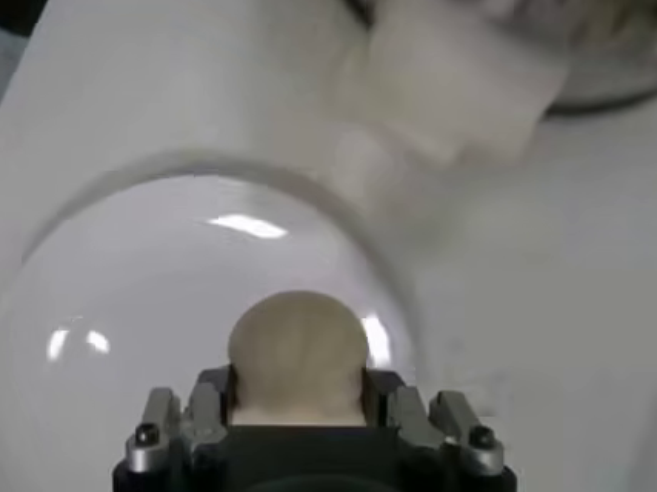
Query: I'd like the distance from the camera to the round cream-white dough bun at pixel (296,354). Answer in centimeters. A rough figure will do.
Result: 21 cm
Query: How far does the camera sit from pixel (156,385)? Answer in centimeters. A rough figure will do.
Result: 37 cm
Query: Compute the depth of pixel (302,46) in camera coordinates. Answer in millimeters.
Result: 399 mm
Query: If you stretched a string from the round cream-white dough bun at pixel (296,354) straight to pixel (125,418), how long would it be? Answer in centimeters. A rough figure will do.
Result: 22 cm
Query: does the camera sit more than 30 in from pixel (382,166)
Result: no
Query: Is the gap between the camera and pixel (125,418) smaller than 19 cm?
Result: no
